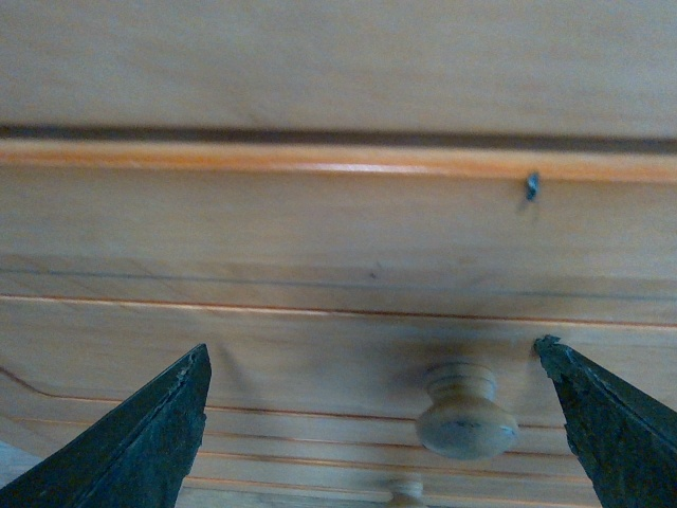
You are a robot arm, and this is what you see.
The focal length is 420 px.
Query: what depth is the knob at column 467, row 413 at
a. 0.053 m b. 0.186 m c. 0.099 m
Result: c
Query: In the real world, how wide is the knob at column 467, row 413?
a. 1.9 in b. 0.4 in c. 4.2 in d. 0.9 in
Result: d
